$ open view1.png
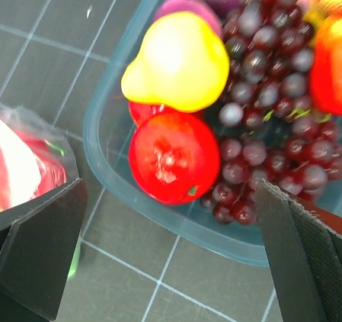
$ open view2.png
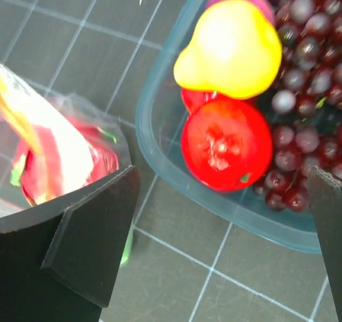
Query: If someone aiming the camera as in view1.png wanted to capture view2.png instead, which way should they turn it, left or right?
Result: Left
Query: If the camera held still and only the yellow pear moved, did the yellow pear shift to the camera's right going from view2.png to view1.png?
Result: No
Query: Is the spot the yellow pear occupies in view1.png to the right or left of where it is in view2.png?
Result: Left
